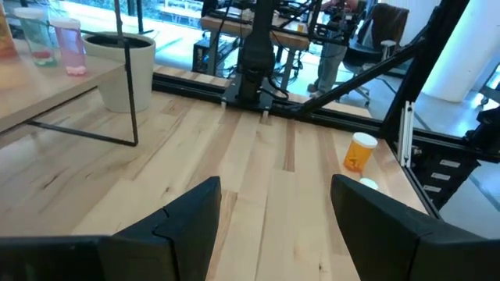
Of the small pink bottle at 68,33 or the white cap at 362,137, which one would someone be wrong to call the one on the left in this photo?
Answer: The white cap
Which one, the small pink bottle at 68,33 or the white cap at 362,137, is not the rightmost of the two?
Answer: The small pink bottle
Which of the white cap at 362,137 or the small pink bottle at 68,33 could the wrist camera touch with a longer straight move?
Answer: The white cap
